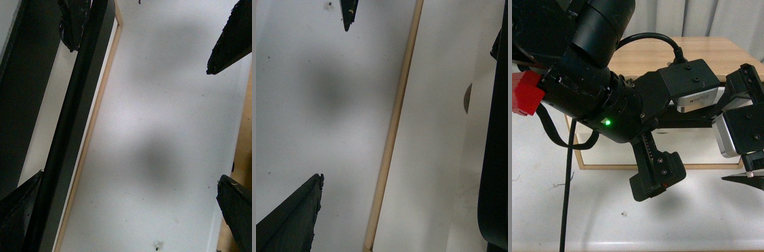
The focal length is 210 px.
At what distance from the camera does the point at (123, 131) appear, in centimetres?
The image puts the point at (123, 131) at a depth of 24.9 centimetres.
The point at (95, 120) to the point at (123, 131), how far, in centimetres?
The point at (95, 120) and the point at (123, 131) sit about 3.7 centimetres from each other.
The point at (120, 38): more than 40 centimetres from the lens or not? (Y/N)
N
Camera-to-point at (184, 28) range, in centimetres?
The point at (184, 28) sits 25.5 centimetres from the camera.
Depth estimate for the point at (122, 38), please. In centimetres, please.
The point at (122, 38) sits 26.9 centimetres from the camera.
